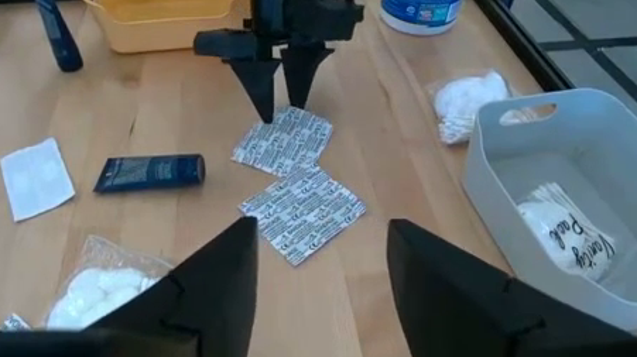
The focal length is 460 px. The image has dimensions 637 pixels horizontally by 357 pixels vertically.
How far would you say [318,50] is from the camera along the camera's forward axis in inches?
19.17

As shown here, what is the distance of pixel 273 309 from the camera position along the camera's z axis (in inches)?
14.28

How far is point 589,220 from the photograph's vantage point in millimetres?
436

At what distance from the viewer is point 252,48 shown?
1.308ft

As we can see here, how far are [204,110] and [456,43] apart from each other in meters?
0.349

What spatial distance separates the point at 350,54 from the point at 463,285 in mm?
544

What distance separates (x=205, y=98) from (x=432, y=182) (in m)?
0.266

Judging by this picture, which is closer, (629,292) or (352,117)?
(629,292)

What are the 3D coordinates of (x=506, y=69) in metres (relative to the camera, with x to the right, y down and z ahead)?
(0.233, -0.136, 0.585)

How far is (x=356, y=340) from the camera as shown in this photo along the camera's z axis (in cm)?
35.3

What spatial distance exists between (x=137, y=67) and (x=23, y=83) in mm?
134

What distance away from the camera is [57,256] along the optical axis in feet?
1.235

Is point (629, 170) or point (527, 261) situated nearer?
point (527, 261)

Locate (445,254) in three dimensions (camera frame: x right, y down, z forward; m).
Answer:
(0.023, 0.014, 0.087)

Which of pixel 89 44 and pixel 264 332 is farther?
pixel 89 44

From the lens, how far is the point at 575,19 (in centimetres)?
236.6

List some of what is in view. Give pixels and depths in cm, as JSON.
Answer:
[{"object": "dark tube", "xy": [150, 172], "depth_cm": 41.8}]

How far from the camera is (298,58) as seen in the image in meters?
0.488
